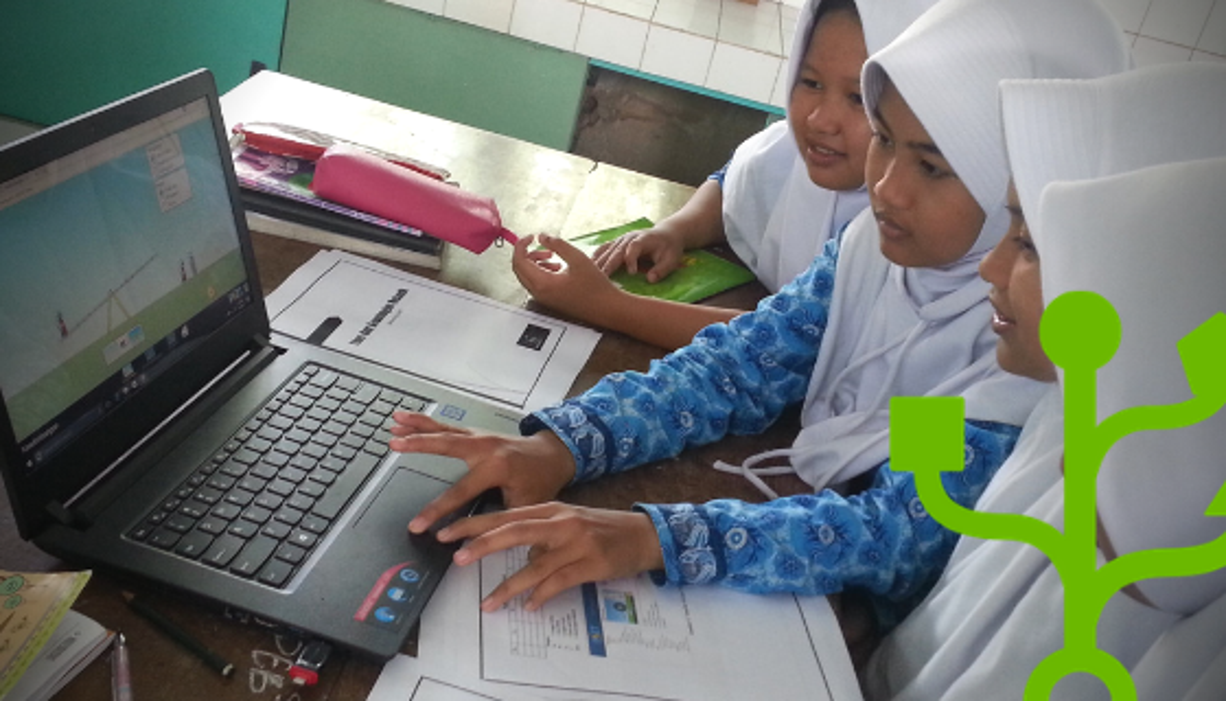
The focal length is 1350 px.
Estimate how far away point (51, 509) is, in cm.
83.3
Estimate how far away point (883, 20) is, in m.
1.28
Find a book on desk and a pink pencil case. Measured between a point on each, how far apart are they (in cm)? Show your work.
Book on desk: at (318, 215), depth ≈ 123.4 cm
Pink pencil case: at (408, 198), depth ≈ 124.5 cm
Gap in the image plane ≈ 8.2 cm
Depth gap = 124.5 − 123.4 = 1.1 cm
Distance = √(gap in the image plane² + depth gap²) = √(8.2² + 1.1²) = 8.3 cm
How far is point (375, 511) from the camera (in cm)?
91.4
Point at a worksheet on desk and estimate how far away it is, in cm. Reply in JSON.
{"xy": [430, 329], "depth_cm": 115.3}
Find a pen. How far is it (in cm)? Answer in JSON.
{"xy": [180, 636], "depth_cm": 81.3}
